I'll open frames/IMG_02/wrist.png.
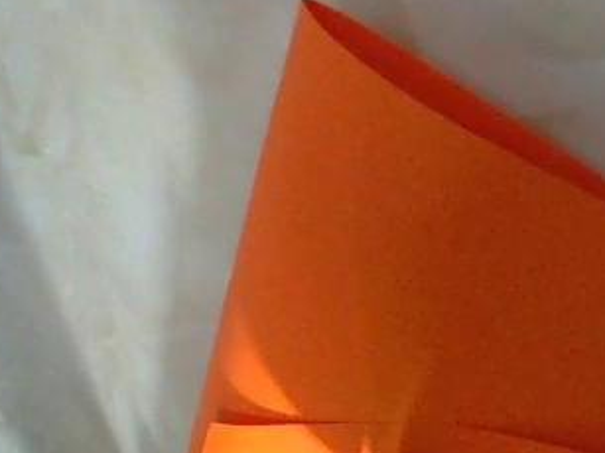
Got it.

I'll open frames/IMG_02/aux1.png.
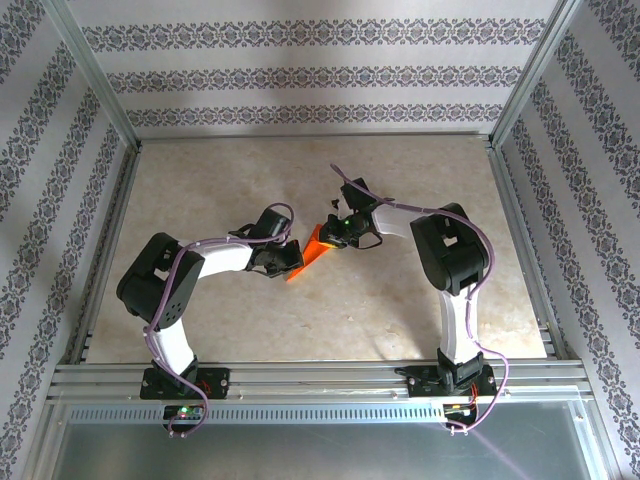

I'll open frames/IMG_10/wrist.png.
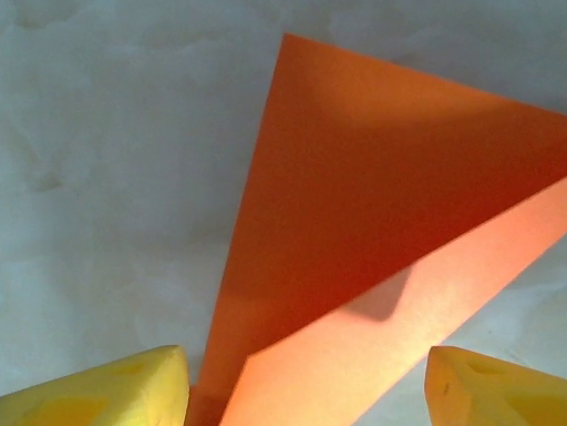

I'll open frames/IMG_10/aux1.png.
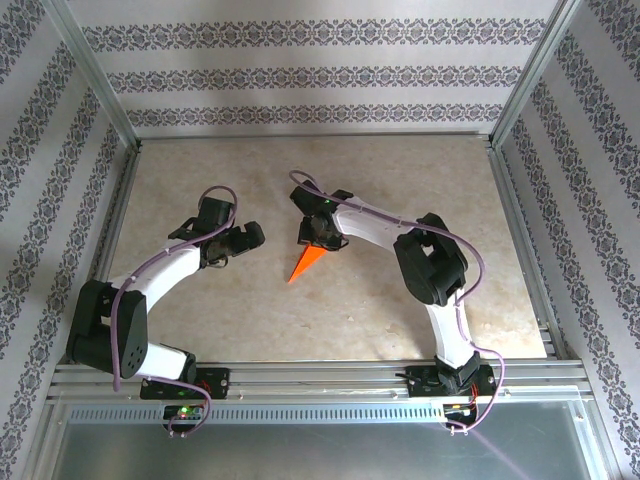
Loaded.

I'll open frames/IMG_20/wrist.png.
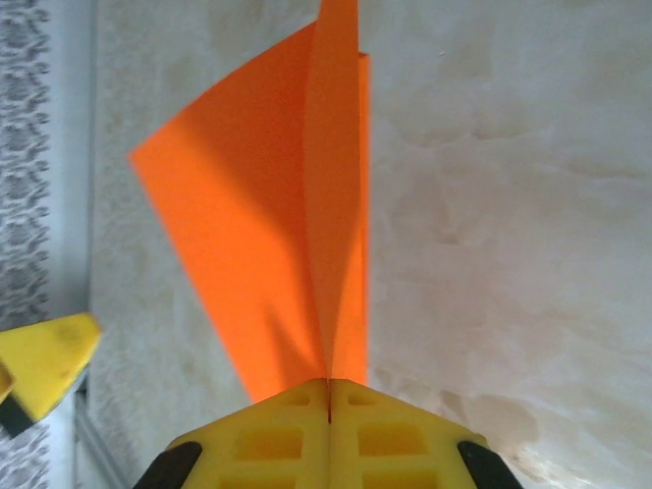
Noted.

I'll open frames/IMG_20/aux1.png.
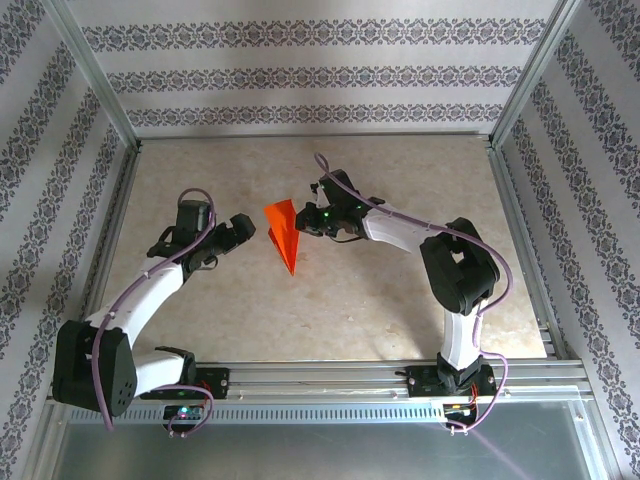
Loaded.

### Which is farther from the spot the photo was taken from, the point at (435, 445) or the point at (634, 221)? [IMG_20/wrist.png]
the point at (634, 221)

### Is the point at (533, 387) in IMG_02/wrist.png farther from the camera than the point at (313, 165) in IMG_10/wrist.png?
no

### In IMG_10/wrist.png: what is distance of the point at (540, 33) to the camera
0.094 m

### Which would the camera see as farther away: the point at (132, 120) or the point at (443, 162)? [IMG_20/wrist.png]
the point at (132, 120)

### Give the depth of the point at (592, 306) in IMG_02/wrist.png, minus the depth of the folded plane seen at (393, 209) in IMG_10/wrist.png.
-0.037 m

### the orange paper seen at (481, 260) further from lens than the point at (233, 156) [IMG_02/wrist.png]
no

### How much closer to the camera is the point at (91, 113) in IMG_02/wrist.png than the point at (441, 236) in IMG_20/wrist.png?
0.047 m

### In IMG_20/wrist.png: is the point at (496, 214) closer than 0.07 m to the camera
no

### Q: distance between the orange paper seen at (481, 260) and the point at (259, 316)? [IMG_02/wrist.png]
0.036 m

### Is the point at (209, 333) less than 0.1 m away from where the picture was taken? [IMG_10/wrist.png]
no

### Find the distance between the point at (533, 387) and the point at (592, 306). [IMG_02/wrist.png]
0.011 m

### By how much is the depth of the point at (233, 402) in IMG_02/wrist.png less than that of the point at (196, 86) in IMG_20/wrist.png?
0.202 m

